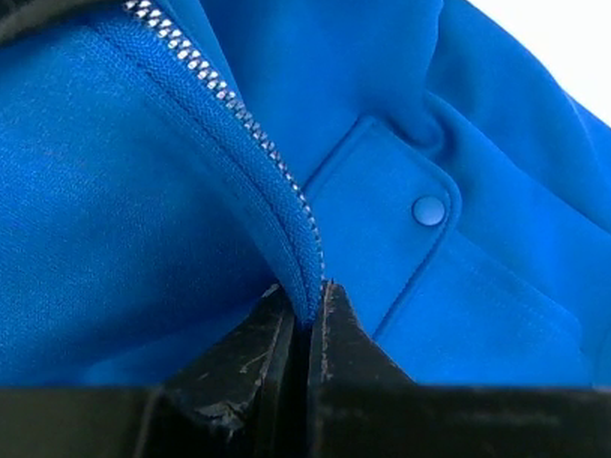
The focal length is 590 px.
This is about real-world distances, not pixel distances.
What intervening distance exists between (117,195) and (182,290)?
0.027 meters

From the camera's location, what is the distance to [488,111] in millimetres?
290

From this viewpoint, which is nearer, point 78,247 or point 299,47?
point 78,247

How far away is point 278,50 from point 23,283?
15.1 centimetres

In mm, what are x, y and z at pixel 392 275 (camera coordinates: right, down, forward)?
(39, 21, 263)

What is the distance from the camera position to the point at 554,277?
294 mm

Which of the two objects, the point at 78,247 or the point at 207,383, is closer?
the point at 207,383

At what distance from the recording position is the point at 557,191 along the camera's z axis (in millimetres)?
304

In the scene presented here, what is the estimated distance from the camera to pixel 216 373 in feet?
0.286

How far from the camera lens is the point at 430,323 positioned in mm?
265

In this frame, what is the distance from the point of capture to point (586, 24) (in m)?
0.364

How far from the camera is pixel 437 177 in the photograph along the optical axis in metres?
0.275

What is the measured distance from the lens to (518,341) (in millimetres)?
275

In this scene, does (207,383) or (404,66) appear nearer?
(207,383)

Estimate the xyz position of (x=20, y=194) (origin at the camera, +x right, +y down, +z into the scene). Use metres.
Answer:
(-0.057, -0.007, 0.120)

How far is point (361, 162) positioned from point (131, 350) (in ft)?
0.498

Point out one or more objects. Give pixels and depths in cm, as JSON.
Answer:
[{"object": "snap button", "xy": [428, 210], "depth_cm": 27.0}]
